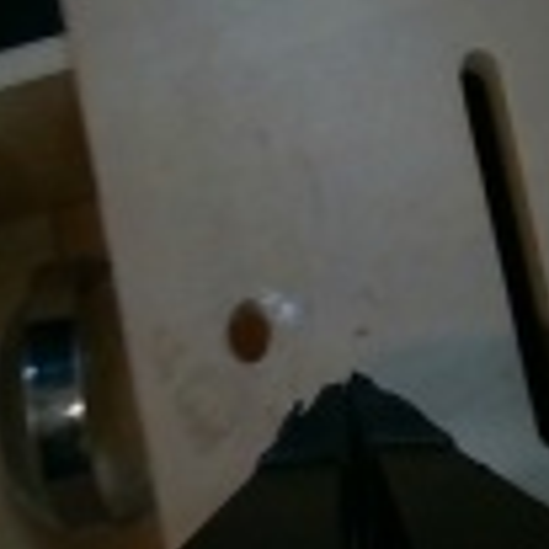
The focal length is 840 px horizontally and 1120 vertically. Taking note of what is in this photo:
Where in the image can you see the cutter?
(61, 402)

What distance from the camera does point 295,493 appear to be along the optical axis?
0.332 ft

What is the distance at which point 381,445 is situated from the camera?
11.4 cm

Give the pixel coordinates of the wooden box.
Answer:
[525,135]

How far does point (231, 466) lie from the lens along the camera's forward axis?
151 mm

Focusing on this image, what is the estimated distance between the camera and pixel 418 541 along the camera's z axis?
0.295ft
